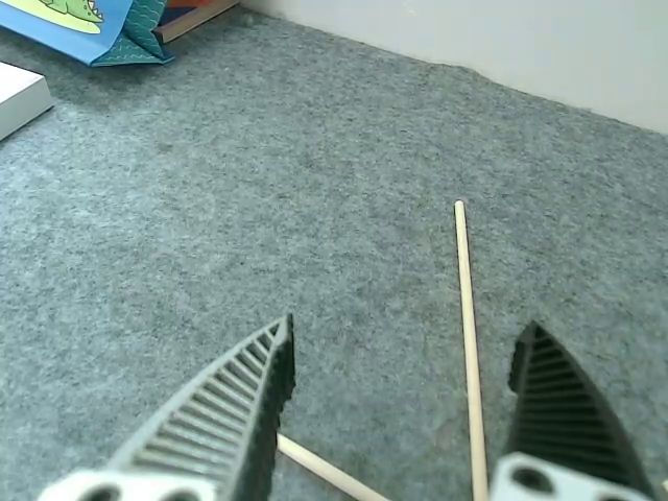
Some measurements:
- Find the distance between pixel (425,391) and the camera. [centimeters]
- 21.3 centimeters
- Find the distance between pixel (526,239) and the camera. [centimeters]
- 28.7 centimeters
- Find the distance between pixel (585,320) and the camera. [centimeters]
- 25.0 centimeters
